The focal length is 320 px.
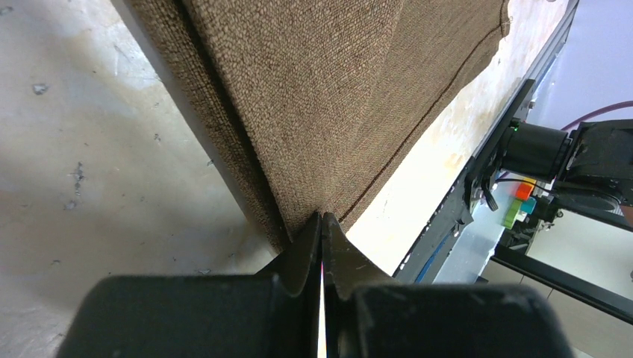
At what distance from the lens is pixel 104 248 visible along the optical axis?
0.272 ft

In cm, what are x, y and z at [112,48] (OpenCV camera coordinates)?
(-4.5, -2.8, 6.9)

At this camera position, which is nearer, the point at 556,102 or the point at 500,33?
the point at 500,33

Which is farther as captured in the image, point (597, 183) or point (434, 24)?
point (597, 183)

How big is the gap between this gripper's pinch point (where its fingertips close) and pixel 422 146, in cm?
11.2

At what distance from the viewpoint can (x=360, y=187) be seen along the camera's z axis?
6.70 inches

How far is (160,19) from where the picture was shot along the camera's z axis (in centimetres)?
7.2

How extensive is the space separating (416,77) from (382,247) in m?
0.122

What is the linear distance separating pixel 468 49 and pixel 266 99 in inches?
6.99

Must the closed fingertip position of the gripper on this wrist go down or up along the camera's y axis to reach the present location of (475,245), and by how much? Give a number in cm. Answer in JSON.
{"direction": "down", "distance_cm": 9.6}

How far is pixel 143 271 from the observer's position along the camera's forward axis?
0.094 m

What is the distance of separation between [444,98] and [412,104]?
0.043 m

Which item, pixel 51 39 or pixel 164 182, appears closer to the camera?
pixel 51 39

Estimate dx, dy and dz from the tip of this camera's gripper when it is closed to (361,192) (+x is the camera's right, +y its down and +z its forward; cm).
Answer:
(2.1, -1.2, 2.5)

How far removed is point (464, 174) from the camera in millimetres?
344

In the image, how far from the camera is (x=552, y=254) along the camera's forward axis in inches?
156.45

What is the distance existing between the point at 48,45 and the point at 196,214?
0.056 metres

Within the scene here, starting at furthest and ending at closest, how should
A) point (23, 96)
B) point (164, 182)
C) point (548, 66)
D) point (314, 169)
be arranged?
point (548, 66) → point (314, 169) → point (164, 182) → point (23, 96)

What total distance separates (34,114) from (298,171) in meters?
0.075

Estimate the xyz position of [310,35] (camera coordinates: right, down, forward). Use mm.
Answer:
(-4, -46, 103)

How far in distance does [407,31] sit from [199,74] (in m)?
0.110

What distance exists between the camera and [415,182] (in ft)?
0.789

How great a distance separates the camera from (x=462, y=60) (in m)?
0.214

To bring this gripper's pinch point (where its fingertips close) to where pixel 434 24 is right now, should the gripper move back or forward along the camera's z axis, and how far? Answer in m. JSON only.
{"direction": "forward", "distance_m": 0.023}

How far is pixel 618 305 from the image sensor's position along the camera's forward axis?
10.202ft

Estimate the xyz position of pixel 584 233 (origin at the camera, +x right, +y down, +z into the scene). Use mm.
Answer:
(3309, 683, 4021)

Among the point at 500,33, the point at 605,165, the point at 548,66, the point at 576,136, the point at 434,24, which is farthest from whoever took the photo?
the point at 548,66
